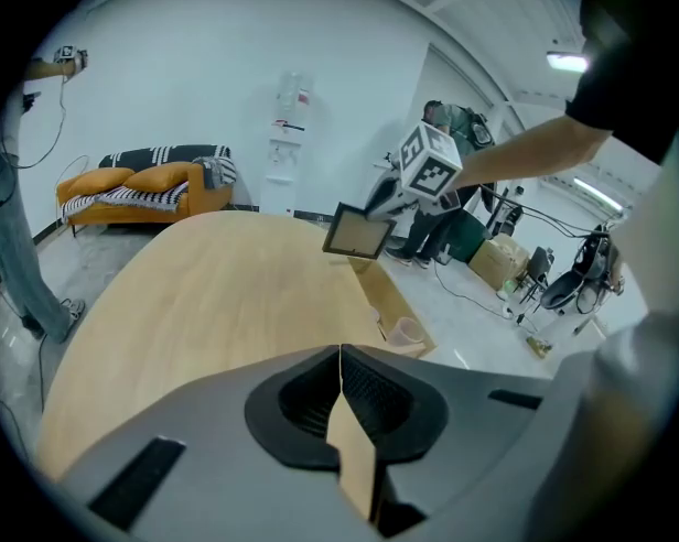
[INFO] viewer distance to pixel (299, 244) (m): 0.43
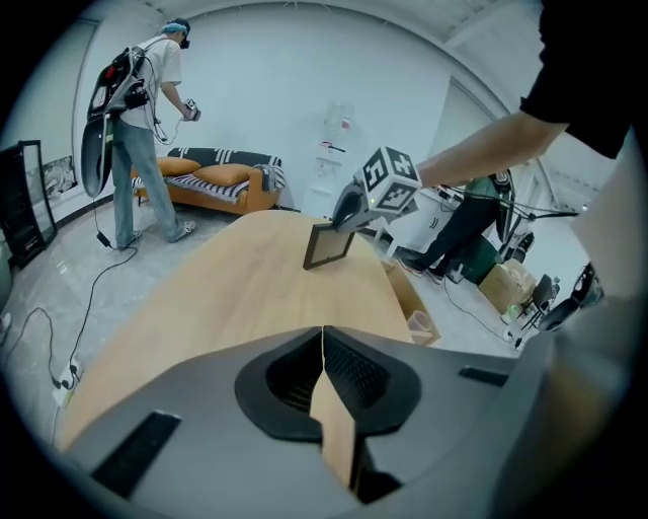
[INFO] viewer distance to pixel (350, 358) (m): 0.08
